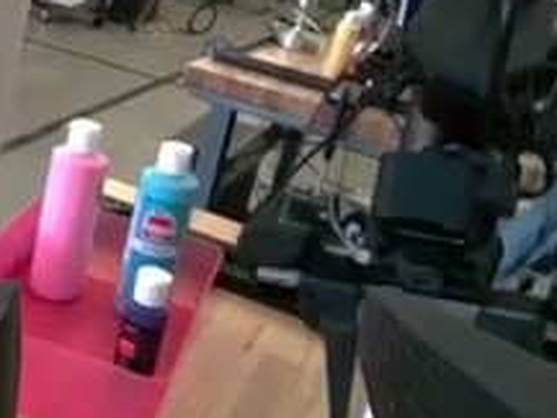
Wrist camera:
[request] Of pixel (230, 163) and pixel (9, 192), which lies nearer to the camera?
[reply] Pixel (230, 163), I think.
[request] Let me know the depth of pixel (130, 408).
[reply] Maybe 0.566 m.
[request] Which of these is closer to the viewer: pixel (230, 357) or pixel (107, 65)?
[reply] Pixel (230, 357) is closer.
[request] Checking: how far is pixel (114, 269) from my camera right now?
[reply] Roughly 0.806 m.
